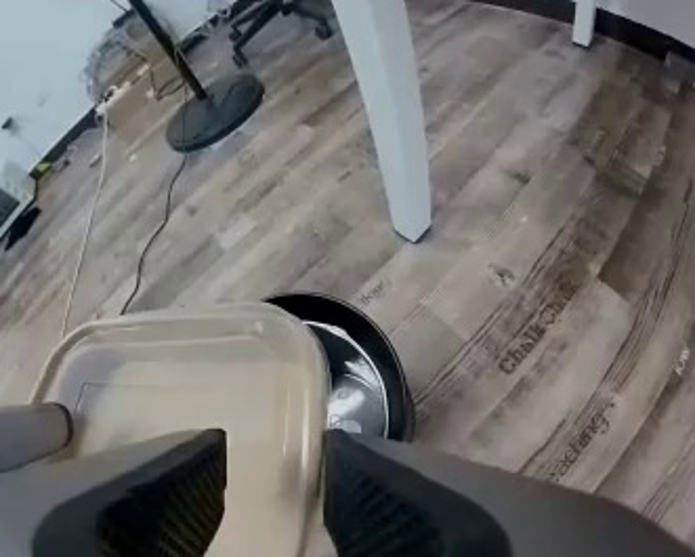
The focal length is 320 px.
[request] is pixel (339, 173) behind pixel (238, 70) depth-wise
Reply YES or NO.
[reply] NO
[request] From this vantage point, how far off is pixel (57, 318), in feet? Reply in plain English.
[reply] The camera is 2.7 ft from pixel (57, 318).
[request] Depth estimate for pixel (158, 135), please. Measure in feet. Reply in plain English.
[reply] About 4.0 ft.
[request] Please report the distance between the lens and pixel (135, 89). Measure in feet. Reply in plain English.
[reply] 4.7 ft.
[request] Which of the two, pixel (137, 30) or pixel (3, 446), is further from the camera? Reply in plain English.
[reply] Looks like pixel (137, 30).
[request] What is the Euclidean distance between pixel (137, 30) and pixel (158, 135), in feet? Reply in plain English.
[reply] Close to 3.0 ft.
